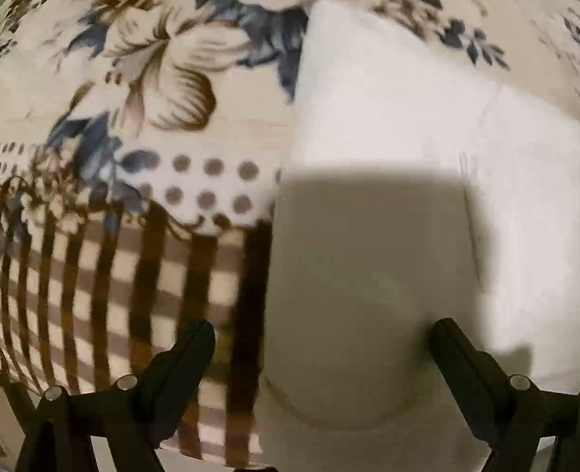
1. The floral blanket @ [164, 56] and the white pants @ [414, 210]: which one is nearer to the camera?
the white pants
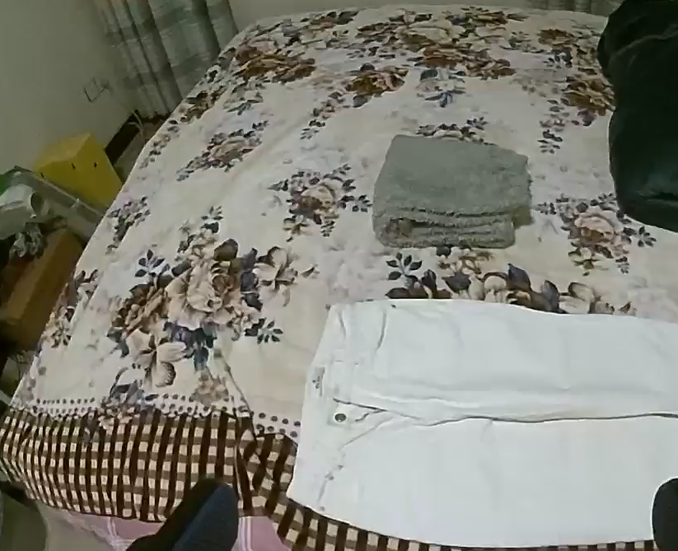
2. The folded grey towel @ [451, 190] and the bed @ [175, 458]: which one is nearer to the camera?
the bed
